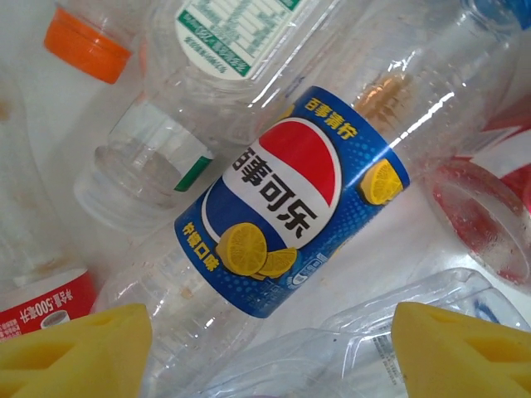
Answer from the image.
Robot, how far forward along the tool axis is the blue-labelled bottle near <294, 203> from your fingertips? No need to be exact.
3 cm from the fingertips.
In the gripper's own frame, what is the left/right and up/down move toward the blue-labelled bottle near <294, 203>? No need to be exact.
I'd say 1 cm to the right and 2 cm up.
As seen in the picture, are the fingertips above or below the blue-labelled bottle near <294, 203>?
The fingertips appear below the blue-labelled bottle near <294, 203> in the picture.
